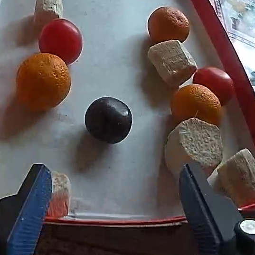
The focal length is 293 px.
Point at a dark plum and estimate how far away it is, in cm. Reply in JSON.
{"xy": [108, 119], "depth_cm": 16.7}
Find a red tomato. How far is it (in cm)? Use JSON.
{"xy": [59, 42], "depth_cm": 19.0}
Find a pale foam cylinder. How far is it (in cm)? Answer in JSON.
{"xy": [49, 8], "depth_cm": 21.1}
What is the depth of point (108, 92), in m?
0.20
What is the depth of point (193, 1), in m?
0.30
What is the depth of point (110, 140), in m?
0.17
